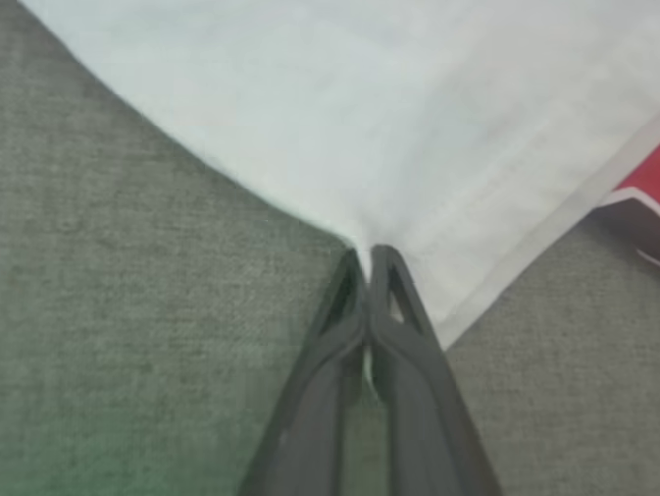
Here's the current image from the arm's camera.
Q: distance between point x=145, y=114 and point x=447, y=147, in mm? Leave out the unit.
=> 64
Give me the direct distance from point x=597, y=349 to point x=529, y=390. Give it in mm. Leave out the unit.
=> 23
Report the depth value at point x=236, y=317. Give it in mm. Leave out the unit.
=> 92
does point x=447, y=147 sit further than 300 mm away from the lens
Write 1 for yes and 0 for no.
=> 0
